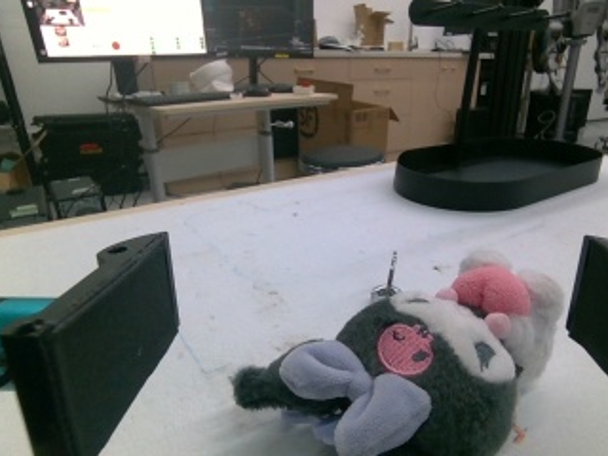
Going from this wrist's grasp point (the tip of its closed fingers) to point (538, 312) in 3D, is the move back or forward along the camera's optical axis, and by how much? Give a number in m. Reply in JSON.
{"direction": "forward", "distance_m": 0.043}

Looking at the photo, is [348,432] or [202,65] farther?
[202,65]

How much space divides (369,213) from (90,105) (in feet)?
9.276

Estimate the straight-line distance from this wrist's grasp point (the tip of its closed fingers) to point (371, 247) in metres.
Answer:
0.210

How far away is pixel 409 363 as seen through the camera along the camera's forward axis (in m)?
0.128

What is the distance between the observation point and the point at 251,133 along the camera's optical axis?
224.6cm

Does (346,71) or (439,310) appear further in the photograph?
(346,71)

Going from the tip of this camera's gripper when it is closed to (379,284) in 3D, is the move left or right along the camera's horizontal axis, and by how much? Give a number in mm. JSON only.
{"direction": "right", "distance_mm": 32}

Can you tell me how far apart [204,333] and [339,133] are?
228.2 centimetres

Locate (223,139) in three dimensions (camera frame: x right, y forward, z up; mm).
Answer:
(-432, 2260, 478)

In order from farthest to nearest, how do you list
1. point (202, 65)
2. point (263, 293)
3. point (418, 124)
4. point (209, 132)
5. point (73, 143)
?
point (418, 124)
point (73, 143)
point (209, 132)
point (202, 65)
point (263, 293)

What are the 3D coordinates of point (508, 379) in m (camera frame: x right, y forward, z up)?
(0.065, 0.127, -0.048)

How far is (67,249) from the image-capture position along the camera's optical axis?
335 mm

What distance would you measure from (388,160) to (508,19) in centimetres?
282.0

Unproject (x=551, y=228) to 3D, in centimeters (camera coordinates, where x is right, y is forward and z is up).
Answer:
(21.4, 34.1, -0.1)

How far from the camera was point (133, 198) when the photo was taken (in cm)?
262.4

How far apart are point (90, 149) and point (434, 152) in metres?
2.475

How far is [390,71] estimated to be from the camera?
9.784 ft

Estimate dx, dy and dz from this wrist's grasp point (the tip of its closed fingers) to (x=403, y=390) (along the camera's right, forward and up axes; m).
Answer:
(0.012, 0.005, -0.040)

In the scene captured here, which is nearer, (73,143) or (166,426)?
(166,426)

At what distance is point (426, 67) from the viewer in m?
3.102

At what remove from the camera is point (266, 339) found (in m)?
0.218

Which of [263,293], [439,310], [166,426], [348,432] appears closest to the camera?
[348,432]

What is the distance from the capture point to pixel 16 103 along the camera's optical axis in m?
2.414

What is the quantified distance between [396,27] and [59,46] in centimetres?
246.6

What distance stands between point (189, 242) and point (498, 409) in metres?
0.270

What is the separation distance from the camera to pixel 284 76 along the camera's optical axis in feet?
8.526
